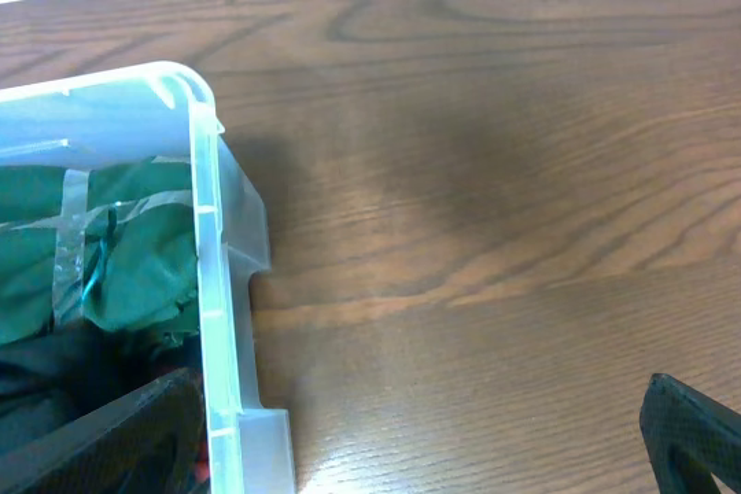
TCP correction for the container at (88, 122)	left by 18.6 centimeters / up by 3.1 centimeters
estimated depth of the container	24.5 centimeters
